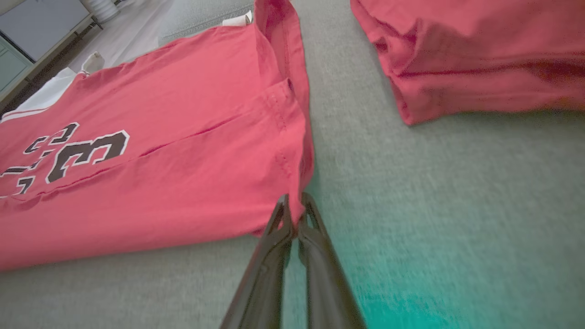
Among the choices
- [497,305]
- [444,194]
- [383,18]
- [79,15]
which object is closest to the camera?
[497,305]

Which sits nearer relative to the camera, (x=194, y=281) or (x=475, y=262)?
(x=475, y=262)

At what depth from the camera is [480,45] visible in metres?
0.095

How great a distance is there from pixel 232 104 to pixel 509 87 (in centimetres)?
15.4

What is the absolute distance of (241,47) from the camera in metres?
0.202

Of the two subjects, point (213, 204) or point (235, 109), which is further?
point (235, 109)

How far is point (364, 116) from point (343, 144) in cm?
2.3

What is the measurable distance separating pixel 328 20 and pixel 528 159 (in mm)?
189

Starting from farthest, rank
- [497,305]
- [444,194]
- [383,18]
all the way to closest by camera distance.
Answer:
[383,18], [444,194], [497,305]

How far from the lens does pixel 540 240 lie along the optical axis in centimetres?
8.4

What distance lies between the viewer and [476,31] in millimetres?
94

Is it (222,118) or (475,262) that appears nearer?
(475,262)

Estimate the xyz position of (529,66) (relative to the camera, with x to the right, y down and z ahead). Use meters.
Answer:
(0.106, -0.053, 0.095)

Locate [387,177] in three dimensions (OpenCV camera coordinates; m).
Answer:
(0.047, -0.003, 0.111)

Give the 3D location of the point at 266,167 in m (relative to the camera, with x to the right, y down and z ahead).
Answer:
(-0.014, -0.008, 0.120)

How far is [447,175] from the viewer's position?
10.5 cm

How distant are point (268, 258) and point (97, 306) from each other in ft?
0.375

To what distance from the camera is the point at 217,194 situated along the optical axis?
12.3cm

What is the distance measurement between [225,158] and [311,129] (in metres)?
0.053

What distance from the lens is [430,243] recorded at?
94 millimetres

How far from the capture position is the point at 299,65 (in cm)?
16.8

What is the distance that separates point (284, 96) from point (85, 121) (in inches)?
7.93

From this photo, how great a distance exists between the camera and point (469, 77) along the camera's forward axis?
0.333 ft
